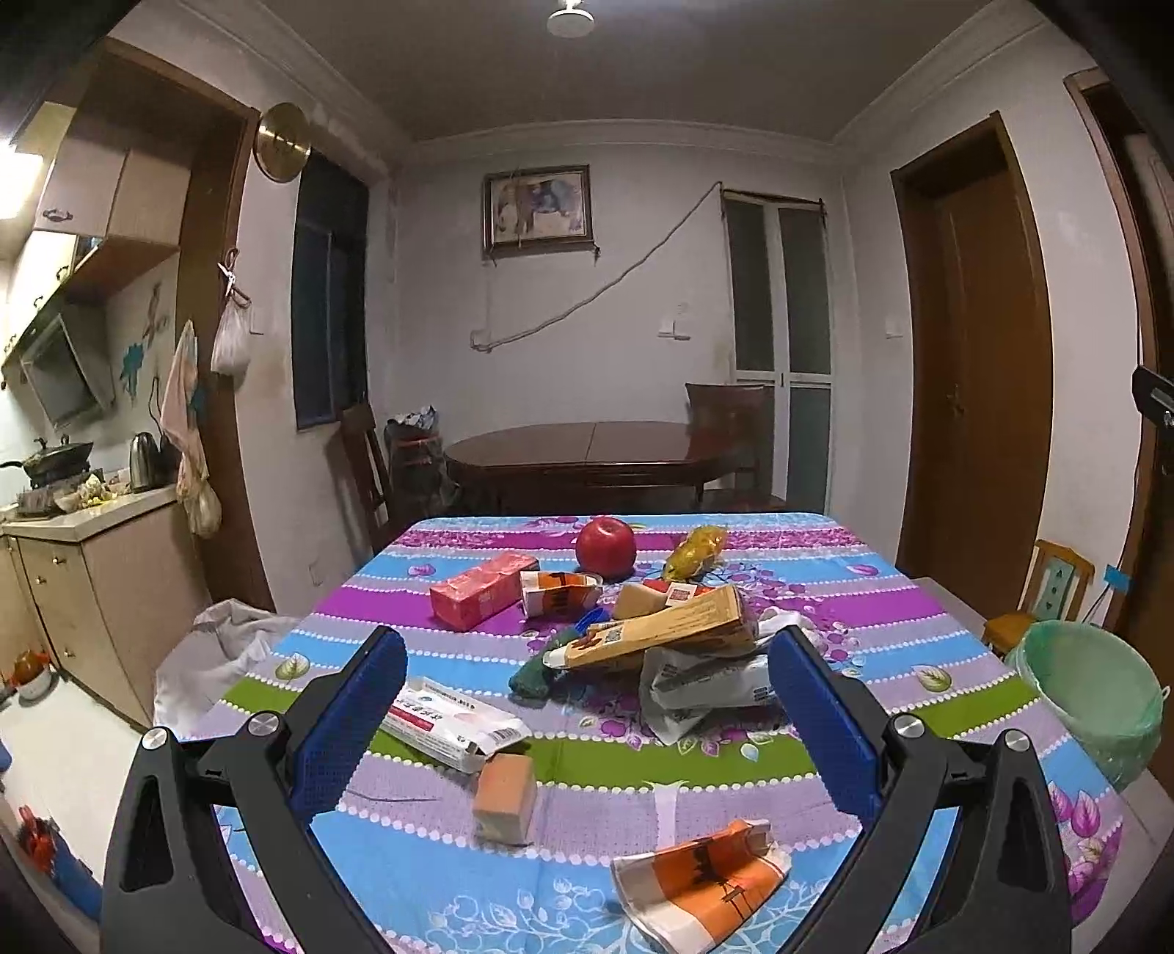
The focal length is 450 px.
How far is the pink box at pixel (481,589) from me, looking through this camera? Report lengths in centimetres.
47.8
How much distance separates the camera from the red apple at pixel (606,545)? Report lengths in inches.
21.8
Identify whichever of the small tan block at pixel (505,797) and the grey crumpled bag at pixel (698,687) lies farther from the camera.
grey crumpled bag
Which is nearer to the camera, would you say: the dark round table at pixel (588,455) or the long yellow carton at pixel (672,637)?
long yellow carton
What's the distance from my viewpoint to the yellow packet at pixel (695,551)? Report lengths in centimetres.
56.2
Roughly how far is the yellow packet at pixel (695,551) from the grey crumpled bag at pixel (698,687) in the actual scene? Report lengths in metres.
0.266
